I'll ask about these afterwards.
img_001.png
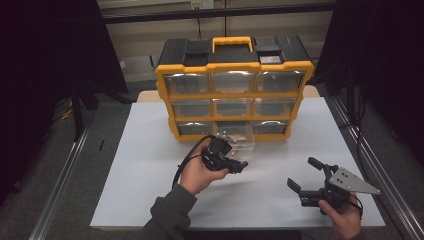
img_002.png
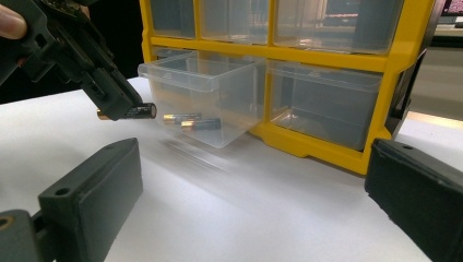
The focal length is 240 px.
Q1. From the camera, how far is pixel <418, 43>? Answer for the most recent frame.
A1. Approx. 17.8 centimeters

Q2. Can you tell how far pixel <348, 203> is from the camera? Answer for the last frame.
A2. Approx. 21.0 centimeters

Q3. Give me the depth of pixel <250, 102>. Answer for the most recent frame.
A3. Approx. 27.4 centimeters

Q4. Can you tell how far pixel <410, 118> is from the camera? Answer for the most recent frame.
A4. Approx. 35.5 centimeters

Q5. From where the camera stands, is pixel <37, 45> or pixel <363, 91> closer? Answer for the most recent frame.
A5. Pixel <37, 45>

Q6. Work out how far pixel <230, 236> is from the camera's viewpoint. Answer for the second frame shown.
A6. Approx. 18.2 centimeters

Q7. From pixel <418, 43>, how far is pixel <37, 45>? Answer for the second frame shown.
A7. Approx. 27.7 centimeters

